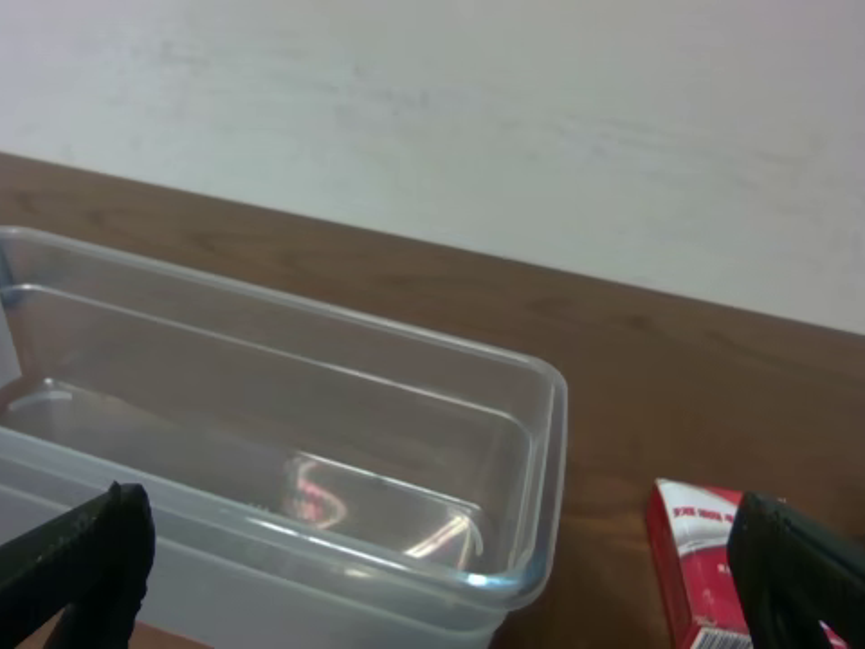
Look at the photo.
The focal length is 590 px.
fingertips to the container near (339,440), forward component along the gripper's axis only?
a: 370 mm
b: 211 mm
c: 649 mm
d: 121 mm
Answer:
b: 211 mm
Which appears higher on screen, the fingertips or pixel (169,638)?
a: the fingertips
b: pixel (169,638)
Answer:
a: the fingertips
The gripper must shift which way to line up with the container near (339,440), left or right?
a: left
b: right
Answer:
a: left
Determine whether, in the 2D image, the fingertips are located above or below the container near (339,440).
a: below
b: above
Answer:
a: below
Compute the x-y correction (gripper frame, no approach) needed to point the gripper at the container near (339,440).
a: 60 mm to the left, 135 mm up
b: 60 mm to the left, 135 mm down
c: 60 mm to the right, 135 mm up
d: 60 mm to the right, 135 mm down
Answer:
b: 60 mm to the left, 135 mm down
